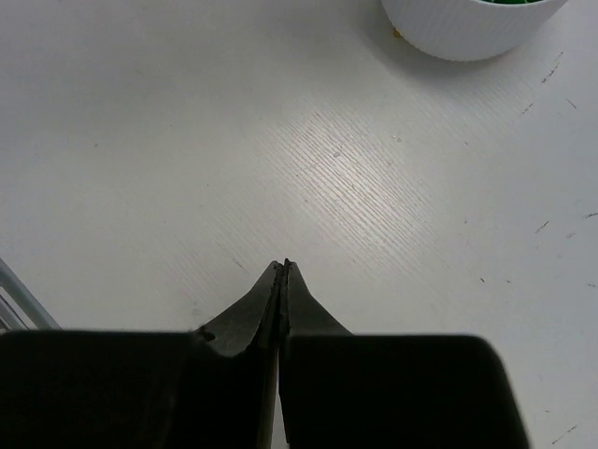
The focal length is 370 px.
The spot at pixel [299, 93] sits 326 millimetres from the camera.
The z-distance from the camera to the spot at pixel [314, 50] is 328 millimetres.
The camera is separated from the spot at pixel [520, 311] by 307 millimetres.
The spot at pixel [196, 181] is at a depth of 326 millimetres.
